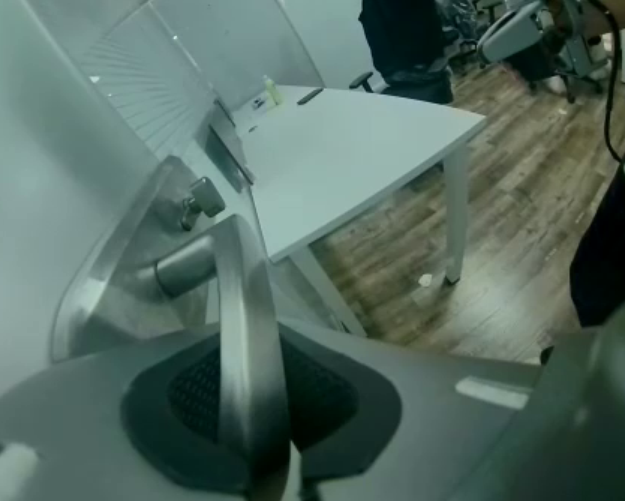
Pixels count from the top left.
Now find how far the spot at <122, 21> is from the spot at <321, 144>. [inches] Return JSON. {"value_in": 29.0}
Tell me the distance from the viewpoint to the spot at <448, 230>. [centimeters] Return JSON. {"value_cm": 76.1}
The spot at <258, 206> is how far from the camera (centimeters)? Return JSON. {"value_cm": 59.0}
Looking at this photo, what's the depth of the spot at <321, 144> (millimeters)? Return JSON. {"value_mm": 658}
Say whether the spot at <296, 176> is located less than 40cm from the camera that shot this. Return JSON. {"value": false}
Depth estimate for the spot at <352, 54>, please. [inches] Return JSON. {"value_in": 78.4}
